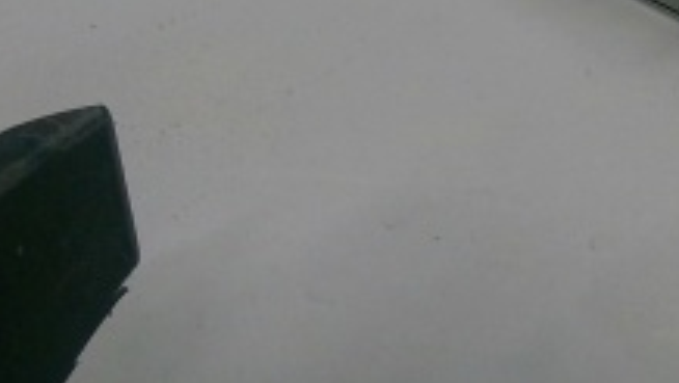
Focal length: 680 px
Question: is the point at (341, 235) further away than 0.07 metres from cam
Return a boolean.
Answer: True

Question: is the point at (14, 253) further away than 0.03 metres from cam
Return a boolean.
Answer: True

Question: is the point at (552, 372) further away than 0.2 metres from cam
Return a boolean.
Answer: False

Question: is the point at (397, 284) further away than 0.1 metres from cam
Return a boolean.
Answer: True

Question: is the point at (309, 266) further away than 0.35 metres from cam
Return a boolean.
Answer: False

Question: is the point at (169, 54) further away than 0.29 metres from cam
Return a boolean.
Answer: False

